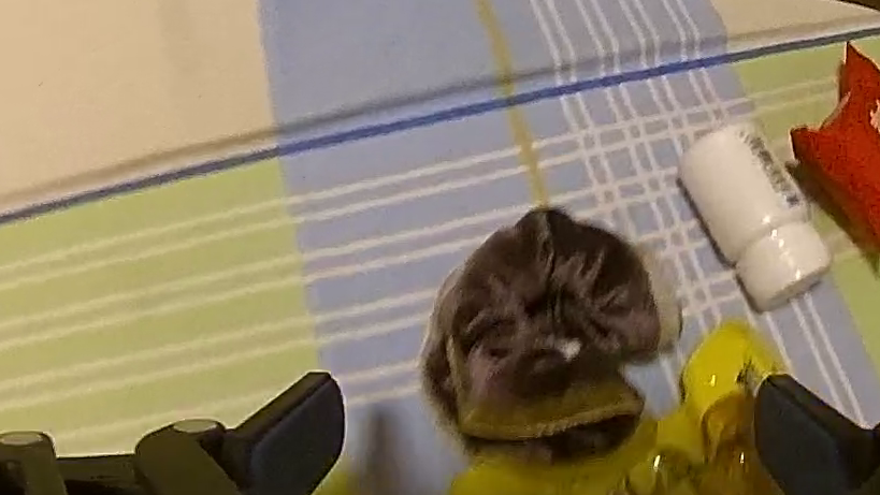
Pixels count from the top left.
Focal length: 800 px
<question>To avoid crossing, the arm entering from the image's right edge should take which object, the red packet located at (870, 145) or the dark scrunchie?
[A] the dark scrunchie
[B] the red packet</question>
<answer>B</answer>
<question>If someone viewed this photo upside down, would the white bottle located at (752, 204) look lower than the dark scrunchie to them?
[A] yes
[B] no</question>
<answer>A</answer>
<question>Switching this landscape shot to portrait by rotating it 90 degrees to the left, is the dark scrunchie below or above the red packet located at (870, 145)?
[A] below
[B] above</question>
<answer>A</answer>
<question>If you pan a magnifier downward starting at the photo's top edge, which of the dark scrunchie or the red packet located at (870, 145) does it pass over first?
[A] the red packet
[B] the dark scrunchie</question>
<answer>A</answer>
